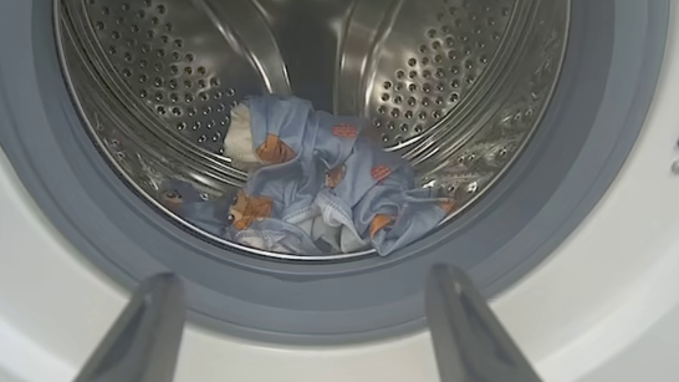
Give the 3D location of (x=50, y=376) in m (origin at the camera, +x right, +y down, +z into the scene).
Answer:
(-0.170, 0.110, 0.352)

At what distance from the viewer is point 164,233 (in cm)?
37.3

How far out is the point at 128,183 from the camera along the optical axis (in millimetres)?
369

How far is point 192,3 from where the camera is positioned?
1.791 feet

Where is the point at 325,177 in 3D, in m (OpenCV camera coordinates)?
(-0.010, -0.009, 0.436)

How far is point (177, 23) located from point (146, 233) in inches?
10.63

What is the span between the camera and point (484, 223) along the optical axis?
377 mm

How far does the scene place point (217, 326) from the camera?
1.175 ft

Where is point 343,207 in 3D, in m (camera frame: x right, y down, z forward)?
(0.003, 0.012, 0.428)

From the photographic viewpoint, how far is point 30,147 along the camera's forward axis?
288mm

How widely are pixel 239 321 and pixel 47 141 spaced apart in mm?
149

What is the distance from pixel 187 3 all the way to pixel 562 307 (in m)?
0.41

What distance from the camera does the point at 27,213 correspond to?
1.008 ft

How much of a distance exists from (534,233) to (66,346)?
279mm

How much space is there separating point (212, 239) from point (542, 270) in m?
0.22

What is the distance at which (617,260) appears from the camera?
358 millimetres

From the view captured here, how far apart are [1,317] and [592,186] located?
1.102 ft

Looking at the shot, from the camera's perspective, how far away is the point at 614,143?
31.6 cm
